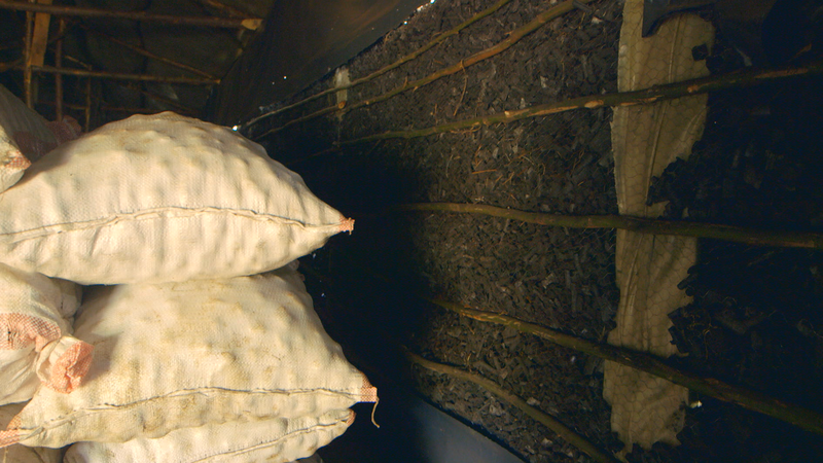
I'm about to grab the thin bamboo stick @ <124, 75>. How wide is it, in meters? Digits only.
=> 0.04
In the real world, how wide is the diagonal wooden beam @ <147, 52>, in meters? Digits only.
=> 0.05
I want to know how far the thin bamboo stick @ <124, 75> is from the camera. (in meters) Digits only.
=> 3.81
